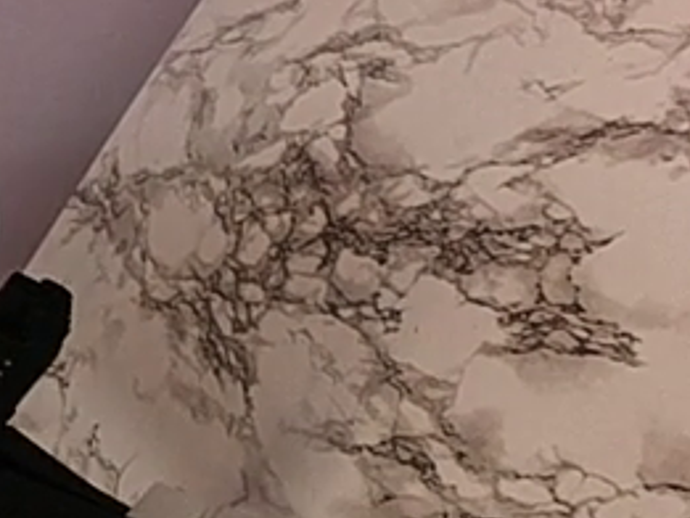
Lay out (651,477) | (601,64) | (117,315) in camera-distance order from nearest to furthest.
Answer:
(651,477) → (601,64) → (117,315)

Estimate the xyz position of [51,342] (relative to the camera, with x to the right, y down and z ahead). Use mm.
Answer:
(-95, 27, 285)

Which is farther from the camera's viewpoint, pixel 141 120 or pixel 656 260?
pixel 141 120

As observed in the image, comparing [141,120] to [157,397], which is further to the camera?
[141,120]

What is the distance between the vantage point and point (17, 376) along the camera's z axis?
0.285 m

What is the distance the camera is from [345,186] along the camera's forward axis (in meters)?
0.485

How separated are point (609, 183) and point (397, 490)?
15.0cm

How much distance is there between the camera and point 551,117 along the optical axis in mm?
409

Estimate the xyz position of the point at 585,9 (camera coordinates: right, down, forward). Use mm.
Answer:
(120, -122, 429)

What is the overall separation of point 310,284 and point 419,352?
9.2 centimetres

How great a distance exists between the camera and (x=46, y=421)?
574mm

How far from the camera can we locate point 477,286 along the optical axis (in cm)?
38.6

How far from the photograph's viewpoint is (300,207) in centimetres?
50.5

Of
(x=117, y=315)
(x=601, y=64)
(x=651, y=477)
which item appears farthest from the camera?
(x=117, y=315)

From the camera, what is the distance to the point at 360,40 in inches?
21.79

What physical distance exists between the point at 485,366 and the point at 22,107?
550 mm

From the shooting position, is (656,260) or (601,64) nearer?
(656,260)

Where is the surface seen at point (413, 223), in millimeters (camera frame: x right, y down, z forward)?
(33, -17, 435)

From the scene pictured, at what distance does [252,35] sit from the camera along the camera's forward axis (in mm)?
661

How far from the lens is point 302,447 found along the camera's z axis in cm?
40.3

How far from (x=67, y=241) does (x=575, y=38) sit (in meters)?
0.443

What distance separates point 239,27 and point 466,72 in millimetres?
275

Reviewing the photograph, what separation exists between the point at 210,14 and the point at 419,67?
0.301 meters
